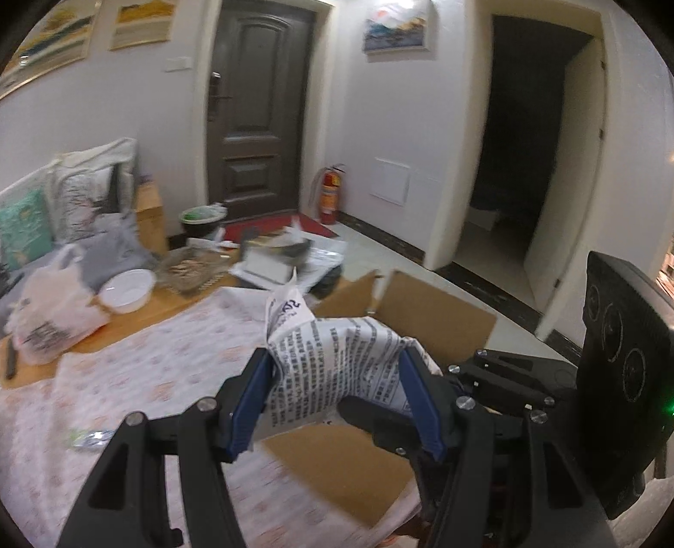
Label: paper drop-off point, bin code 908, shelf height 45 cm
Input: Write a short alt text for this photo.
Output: A black gripper holds crumpled printed paper above an open cardboard box in a cluttered room.
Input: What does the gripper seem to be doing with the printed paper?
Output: Moving crumpled paper over a cardboard box
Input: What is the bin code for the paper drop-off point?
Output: The bin code is 908.
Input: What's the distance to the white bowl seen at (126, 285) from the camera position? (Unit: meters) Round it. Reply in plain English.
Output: Roughly 0.5 metres.
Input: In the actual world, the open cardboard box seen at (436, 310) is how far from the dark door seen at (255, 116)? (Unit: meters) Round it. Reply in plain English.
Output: It comes to 2.1 metres.
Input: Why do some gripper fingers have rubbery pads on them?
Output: Rubbery pads add friction, so objects are less likely to slip out of the grip.
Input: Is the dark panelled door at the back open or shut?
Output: Shut
